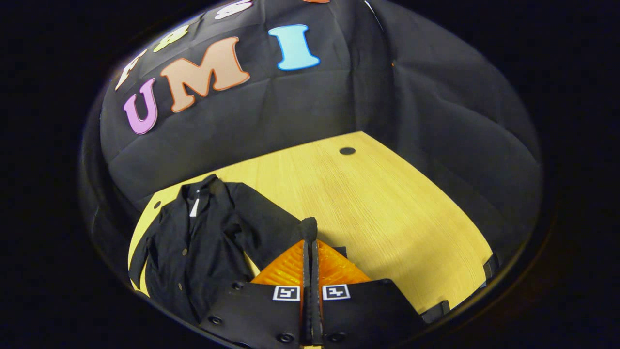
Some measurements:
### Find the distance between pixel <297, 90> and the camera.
Approximately 57.9cm.

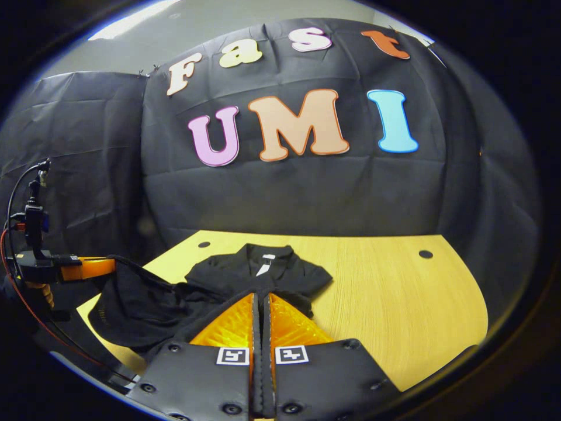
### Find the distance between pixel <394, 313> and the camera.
Approximately 33.8cm.

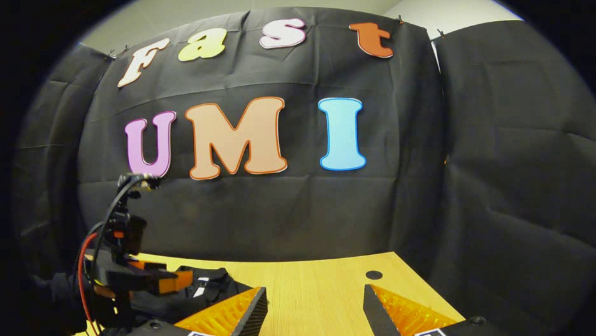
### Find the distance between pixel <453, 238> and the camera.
Approximately 80.3cm.

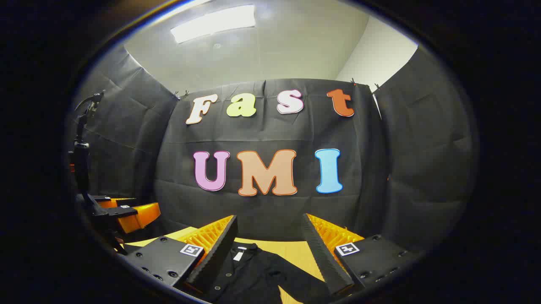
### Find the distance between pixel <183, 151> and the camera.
Approximately 99.1cm.

